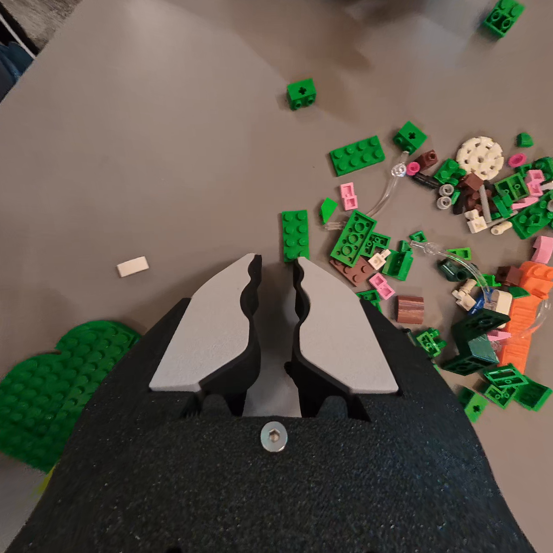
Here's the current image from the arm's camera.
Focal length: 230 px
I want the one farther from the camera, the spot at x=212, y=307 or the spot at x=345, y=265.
spot at x=345, y=265
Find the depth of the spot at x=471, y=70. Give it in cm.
15
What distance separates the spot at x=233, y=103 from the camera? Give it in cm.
15
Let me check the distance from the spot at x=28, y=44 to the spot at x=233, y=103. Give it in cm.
55
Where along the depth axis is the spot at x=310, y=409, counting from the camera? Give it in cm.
15
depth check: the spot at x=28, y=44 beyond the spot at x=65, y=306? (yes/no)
yes
